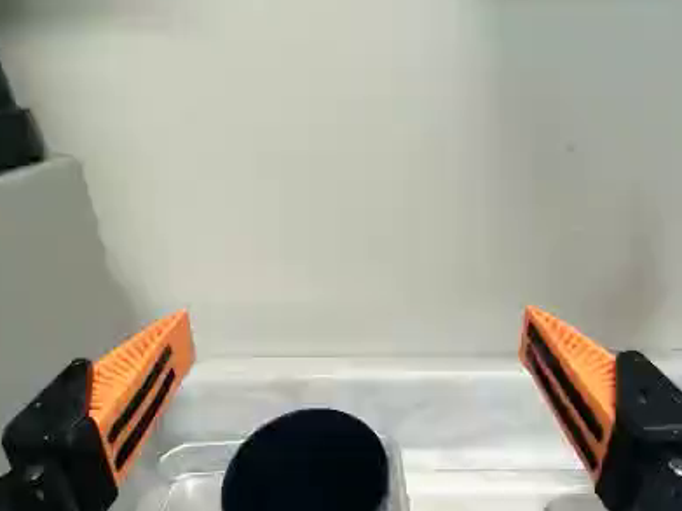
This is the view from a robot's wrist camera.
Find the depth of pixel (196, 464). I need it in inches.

17.0

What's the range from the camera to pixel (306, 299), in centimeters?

41.7

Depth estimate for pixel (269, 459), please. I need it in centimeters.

26.3

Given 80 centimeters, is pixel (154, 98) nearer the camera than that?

Yes.

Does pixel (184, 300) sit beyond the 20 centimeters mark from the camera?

Yes.

